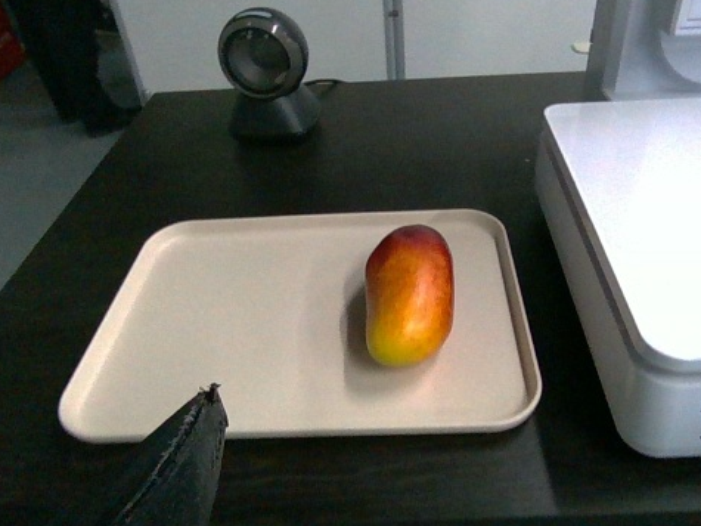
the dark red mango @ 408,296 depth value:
37.3 cm
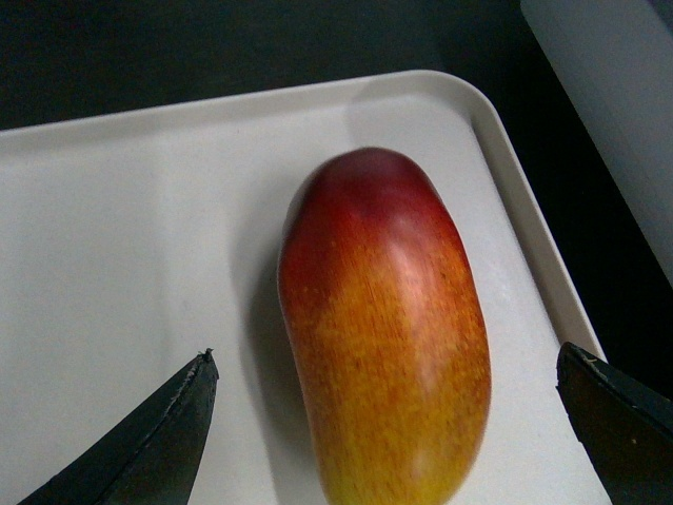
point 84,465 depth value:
6.6 cm
